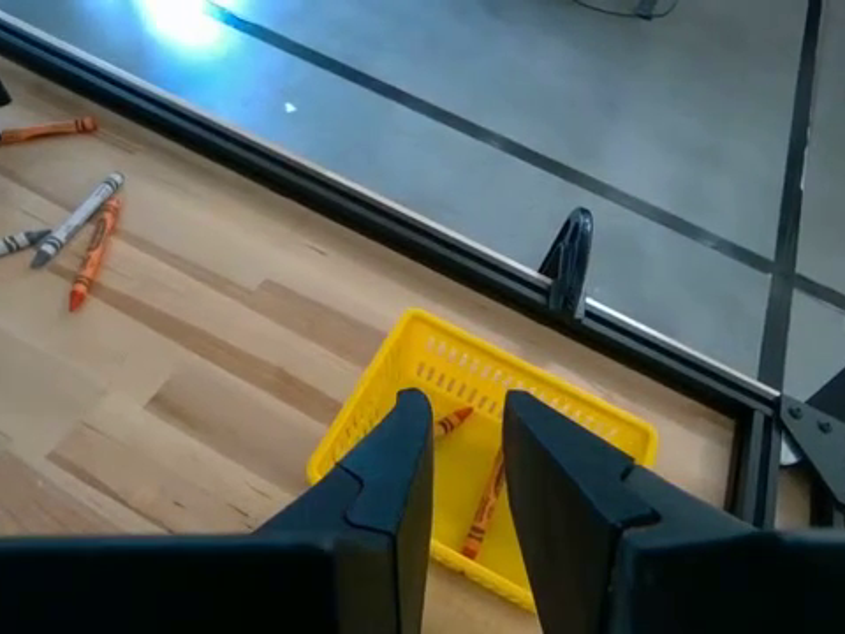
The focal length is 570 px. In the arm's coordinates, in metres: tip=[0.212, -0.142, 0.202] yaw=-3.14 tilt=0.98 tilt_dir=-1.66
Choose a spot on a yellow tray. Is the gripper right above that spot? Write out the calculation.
Yellow tray: pixel (428, 354)
Spot straight below the gripper: (381, 600)
Gap right in the picture ~ 0.019 m
Gap up in the picture ~ 0.127 m
Picture right, in the arm's axes = (cos(yaw), sin(yaw)) = (cos(-3.14), sin(-3.14)) = (-1.000, -0.002)
Picture up, in the arm's axes = (-sin(yaw), cos(yaw)) = (0.002, -1.000)
Move = gap right * picture right + gap up * picture up = 0.019 * (-1.000, -0.002) + 0.127 * (0.002, -1.000) = (-0.019, -0.127) m
Target = tip + move = (0.212, -0.142) + (-0.019, -0.127) = (0.193, -0.269) m
Length of the move = sqrt((-0.019)**2 + (-0.127)**2) = 0.128 m
Lined up (within 0.02 m)? 0.128 >= 0.02, so no
